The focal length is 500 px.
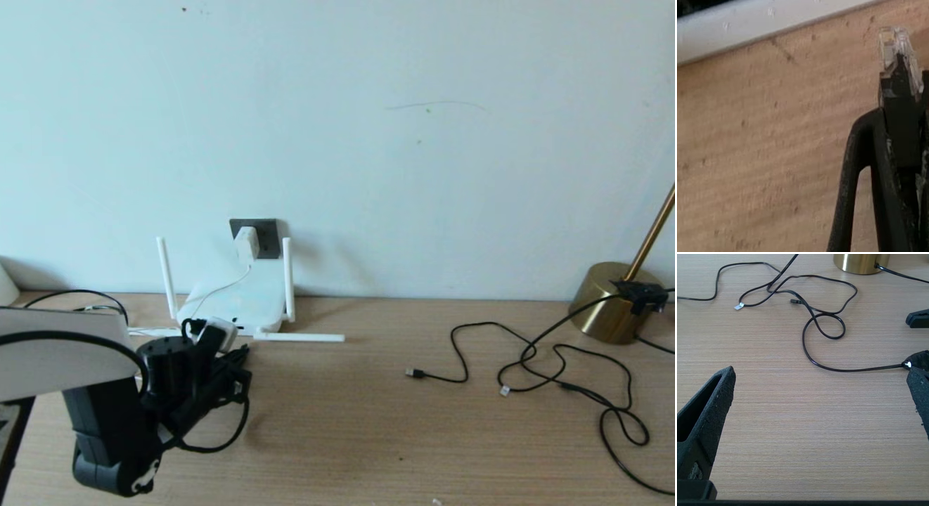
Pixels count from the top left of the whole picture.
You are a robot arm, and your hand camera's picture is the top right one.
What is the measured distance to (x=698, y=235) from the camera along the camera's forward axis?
0.451ft

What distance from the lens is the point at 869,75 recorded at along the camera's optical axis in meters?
0.141

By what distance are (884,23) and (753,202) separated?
0.211 ft

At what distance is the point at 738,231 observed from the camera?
13.4cm

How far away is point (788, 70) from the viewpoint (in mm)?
150

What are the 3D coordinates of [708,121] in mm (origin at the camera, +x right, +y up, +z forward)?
(-27, 1, 151)

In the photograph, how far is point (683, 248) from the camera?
0.451ft

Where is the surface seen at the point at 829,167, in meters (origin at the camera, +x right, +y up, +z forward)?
(0.008, -0.011, 0.133)

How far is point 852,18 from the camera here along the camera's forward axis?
15.1 cm

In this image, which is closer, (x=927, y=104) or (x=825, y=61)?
(x=927, y=104)

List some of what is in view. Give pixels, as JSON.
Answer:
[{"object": "ethernet cable", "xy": [900, 68]}]

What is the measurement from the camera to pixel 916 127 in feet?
0.374

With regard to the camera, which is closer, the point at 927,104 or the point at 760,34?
the point at 927,104

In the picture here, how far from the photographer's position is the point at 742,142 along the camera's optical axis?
0.475 feet

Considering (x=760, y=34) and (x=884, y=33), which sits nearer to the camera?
(x=884, y=33)

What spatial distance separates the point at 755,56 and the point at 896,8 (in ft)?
0.148

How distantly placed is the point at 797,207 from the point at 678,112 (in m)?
0.050
